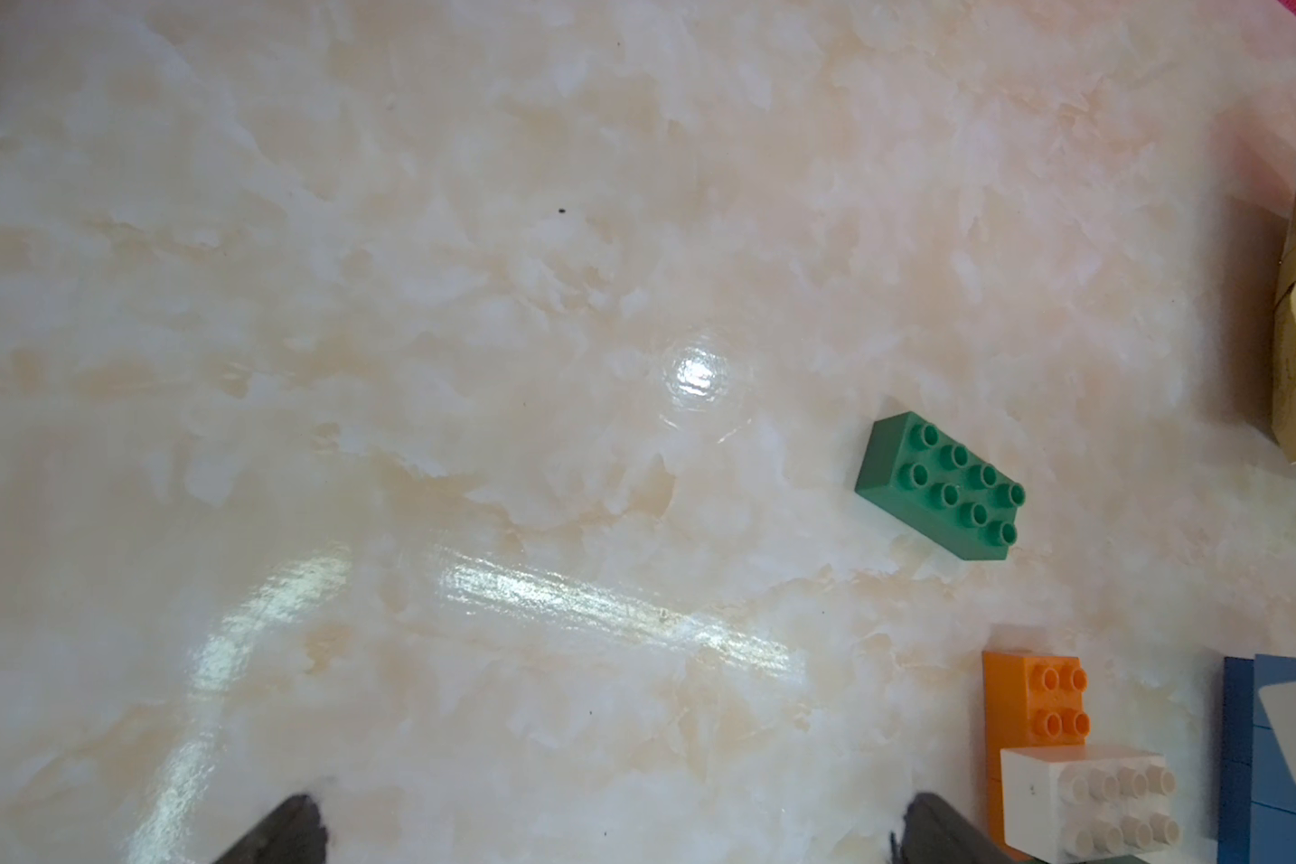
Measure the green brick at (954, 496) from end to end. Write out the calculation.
Physical size ≈ 6.8 cm
Opposite edges: (870, 443), (1016, 535)
Size in the image = √((1016 − 870)² + (535 − 443)²) = 173 px
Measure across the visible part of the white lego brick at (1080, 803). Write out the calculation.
Physical size ≈ 6.8 cm
Opposite edges: (1003, 808), (1171, 799)
Size in the image = √((1171 − 1003)² + (808 − 799)²) = 168 px
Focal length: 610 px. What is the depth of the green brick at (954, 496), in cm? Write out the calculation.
Depth = focal length × physical size / size in the image = 610 × 6.8 / 173 = 24.0 cm
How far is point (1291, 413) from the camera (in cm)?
31.3
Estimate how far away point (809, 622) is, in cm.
23.1
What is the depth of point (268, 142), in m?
0.186
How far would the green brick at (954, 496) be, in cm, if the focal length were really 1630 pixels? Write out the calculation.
Depth = focal length × physical size / size in the image = 1630 × 6.8 / 173 = 64.1 cm
